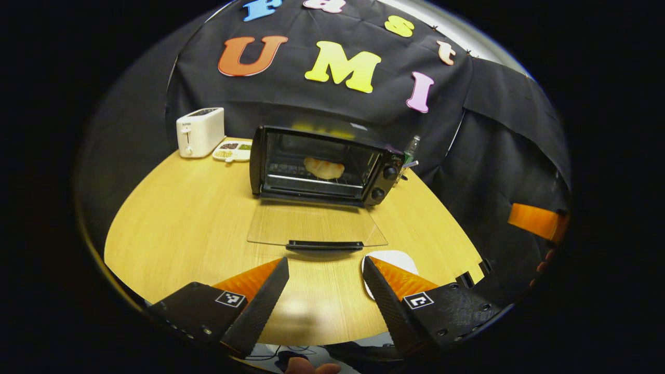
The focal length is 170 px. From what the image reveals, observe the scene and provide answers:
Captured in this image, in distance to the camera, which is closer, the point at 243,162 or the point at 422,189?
the point at 243,162

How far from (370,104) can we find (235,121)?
67.1cm

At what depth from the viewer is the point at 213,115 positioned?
407mm

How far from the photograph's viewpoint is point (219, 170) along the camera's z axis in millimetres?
418

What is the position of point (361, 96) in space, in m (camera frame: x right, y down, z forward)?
(0.148, -0.530, 0.689)

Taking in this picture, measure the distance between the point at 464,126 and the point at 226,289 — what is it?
4.409 ft

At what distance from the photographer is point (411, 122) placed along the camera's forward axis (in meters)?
0.80

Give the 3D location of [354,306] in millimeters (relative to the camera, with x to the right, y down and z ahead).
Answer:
(39, 223, 214)

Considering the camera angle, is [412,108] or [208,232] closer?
[208,232]

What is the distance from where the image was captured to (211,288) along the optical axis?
0.211 feet

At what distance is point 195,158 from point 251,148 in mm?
347

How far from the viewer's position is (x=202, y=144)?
1.333 feet

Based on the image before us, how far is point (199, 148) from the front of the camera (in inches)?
15.89

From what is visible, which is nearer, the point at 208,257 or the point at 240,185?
the point at 208,257

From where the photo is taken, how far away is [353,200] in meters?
0.42

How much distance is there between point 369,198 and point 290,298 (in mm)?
322

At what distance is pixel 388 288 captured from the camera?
0.289 ft

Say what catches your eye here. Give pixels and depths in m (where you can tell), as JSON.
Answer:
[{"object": "electric oven", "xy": [322, 163], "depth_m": 0.387}, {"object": "white toaster", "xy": [200, 131], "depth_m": 0.369}, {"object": "oven door", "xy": [317, 226], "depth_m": 0.359}, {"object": "table", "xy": [176, 218]}, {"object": "divided snack tray", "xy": [232, 151], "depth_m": 0.497}]
